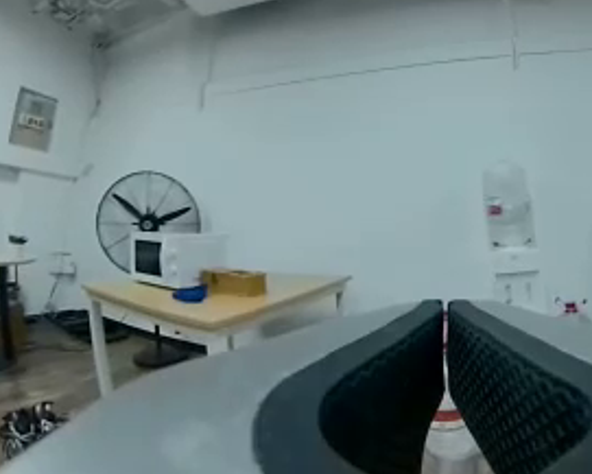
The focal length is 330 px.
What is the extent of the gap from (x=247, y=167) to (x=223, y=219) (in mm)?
435

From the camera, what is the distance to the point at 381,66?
6.588ft

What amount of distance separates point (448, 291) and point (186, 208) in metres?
1.95

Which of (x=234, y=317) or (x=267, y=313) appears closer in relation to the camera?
(x=234, y=317)

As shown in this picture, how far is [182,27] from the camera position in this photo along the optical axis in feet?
9.79

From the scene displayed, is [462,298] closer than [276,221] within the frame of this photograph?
Yes

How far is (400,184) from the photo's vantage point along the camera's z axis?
6.490ft

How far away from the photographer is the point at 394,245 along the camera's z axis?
2.02 m

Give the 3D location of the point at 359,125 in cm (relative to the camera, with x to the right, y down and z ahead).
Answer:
(39.1, -73.2, 210.1)

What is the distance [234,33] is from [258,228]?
1.68 m

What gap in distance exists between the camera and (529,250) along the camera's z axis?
1420 millimetres

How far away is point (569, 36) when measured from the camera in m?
1.33

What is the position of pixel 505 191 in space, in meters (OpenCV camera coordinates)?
(1.072, -0.198, 1.474)

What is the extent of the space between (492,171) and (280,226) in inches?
57.79

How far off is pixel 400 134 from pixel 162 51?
8.522 feet

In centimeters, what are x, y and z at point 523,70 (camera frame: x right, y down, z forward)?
(136.8, -101.2, 152.2)

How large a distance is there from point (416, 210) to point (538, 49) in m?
1.37

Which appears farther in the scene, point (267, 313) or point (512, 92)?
point (512, 92)

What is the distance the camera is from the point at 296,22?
2353 millimetres

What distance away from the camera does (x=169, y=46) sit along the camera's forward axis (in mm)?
3051

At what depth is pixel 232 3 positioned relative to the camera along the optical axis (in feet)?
7.68

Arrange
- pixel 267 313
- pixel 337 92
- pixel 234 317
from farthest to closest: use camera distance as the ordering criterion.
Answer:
pixel 337 92, pixel 267 313, pixel 234 317

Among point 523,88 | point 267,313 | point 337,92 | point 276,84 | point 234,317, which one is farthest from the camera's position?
point 276,84
